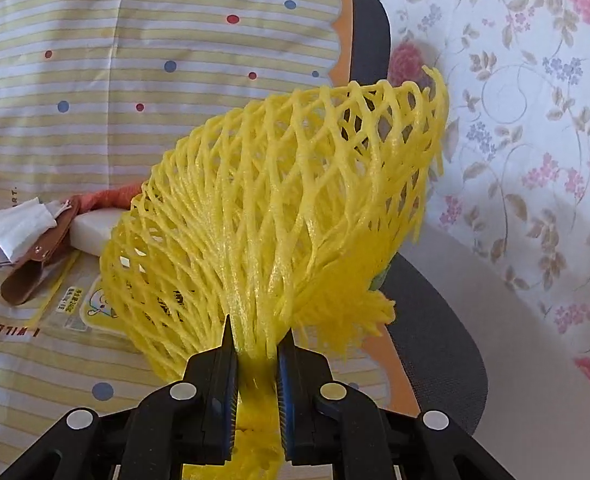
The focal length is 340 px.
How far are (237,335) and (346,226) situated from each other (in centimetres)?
4.8

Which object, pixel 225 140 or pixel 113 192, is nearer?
pixel 225 140

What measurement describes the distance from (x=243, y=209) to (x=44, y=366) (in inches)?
7.58

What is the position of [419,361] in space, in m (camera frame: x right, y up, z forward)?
(0.108, -0.102, 0.259)

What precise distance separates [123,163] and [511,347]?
0.67m

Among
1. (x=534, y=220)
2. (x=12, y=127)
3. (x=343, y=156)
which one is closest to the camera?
(x=343, y=156)

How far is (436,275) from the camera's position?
2.099 feet

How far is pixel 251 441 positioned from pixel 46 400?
158 mm

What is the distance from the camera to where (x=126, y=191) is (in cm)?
31.1

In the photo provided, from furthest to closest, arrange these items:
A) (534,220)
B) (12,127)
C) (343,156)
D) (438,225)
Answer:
1. (438,225)
2. (534,220)
3. (12,127)
4. (343,156)

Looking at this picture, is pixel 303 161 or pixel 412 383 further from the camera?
pixel 412 383

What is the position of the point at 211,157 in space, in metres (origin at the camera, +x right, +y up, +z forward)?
(-0.032, 0.032, 0.125)

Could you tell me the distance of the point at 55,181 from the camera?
1.135 feet

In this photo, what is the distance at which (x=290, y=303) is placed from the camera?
10.2 cm

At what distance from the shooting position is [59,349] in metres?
0.19

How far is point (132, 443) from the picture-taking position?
53 mm

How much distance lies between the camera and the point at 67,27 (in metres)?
0.26

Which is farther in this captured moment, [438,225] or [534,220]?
[438,225]

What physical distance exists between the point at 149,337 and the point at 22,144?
13.73 inches

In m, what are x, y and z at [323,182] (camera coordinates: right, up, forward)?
(0.009, 0.017, 0.102)

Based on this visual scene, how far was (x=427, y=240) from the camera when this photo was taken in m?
0.66

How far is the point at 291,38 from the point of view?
36.4 cm

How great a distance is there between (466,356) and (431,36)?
0.59 metres
